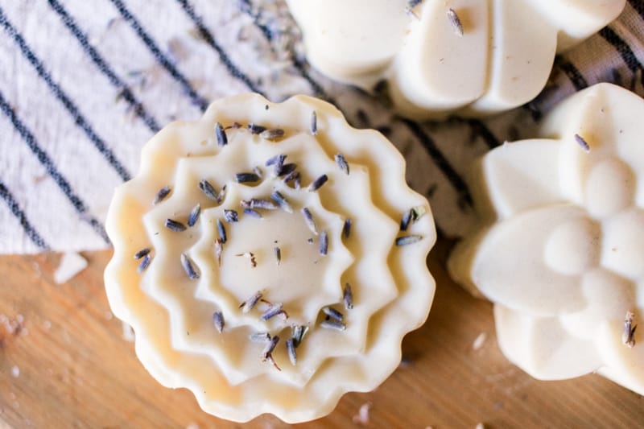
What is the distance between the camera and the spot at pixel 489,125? 27.4 cm
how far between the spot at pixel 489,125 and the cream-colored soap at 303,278 6.3 cm
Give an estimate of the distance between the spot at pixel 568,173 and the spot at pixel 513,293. 2.9 cm
